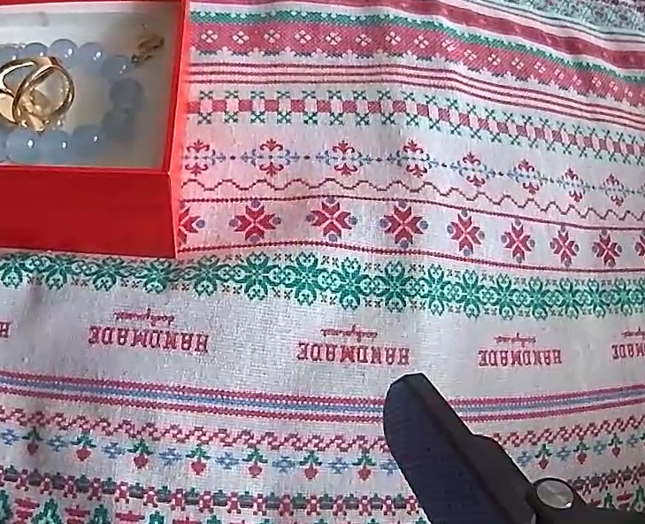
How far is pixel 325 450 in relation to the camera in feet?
0.59

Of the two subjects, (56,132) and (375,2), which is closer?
(56,132)

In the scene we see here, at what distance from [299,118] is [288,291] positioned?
8.1cm

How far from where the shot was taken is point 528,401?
0.20 m

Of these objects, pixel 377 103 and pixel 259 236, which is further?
pixel 377 103

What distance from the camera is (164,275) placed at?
0.608 ft

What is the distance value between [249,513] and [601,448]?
146mm

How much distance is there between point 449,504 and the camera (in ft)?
0.29

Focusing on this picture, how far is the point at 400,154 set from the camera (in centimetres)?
22.5

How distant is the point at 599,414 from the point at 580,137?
0.440 ft

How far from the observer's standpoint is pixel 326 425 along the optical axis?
0.599 ft

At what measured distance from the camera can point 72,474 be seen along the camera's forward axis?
155 millimetres

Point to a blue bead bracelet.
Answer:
(45,145)

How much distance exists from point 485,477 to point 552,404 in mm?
141

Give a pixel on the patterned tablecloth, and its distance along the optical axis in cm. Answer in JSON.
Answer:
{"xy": [354, 68], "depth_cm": 24.4}

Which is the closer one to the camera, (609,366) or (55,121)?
(55,121)

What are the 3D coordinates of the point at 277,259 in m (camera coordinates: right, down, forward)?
(-0.016, -0.001, 0.193)

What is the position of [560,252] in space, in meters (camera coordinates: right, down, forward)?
(0.109, -0.002, 0.230)

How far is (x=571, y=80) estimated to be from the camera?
0.27 m
